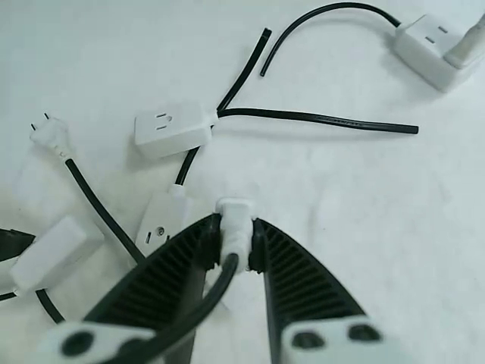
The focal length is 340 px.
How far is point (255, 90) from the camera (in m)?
0.252
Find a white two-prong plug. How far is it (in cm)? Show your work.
Pixel: (234, 213)
Opposite edges: (221, 235), (251, 235)
Size in the image = 251 − 221 = 30 px
Actual size ≈ 1.1 cm
Depth = focal length × actual size ÷ size in the image = 340 × 1.1 ÷ 30 = 12.5 cm
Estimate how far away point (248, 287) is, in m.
0.205
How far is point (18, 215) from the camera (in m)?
0.248
